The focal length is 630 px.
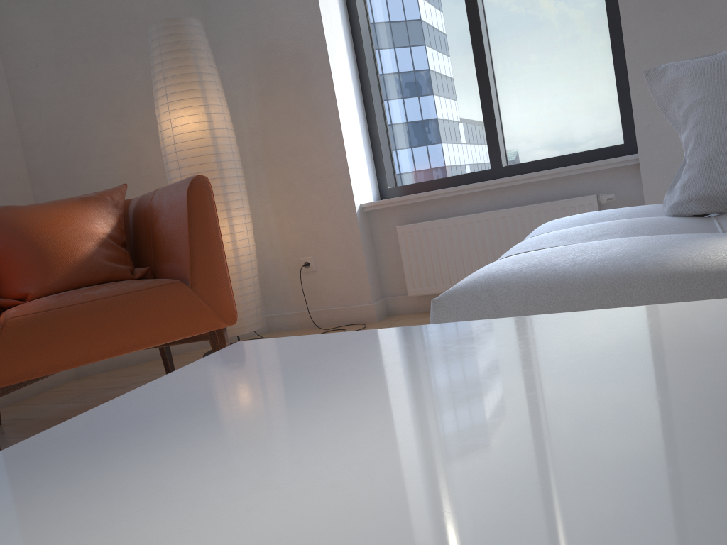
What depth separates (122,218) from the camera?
8.16ft

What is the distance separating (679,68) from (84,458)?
1712 millimetres

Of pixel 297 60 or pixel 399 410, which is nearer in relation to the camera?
pixel 399 410

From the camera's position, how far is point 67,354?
1908 millimetres

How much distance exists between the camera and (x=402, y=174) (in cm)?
349

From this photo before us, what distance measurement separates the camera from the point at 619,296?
982 millimetres

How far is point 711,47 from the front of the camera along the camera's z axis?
7.96 ft

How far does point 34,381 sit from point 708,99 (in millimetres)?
2098

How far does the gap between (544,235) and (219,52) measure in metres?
2.35

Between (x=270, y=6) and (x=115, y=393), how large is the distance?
78.1 inches

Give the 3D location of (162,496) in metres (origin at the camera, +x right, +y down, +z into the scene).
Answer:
(-0.11, 0.13, 0.36)

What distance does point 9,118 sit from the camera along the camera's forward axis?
2966 mm

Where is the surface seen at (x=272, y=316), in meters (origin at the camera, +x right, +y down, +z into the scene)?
(-0.50, 0.24, 3.42)

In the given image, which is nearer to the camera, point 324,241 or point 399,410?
point 399,410

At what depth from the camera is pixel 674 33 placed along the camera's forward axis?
8.09ft

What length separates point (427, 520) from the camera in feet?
0.92

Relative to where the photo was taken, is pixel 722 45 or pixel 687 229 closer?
pixel 687 229

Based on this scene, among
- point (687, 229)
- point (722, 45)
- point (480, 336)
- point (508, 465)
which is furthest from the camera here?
point (722, 45)

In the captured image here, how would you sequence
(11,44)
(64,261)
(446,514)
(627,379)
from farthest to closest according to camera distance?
(11,44) > (64,261) > (627,379) > (446,514)

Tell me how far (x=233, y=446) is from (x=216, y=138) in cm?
257

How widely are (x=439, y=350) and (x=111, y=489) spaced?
0.99ft

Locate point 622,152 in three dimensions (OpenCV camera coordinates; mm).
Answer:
(1203, -558, 2920)

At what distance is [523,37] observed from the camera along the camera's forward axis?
10.3ft
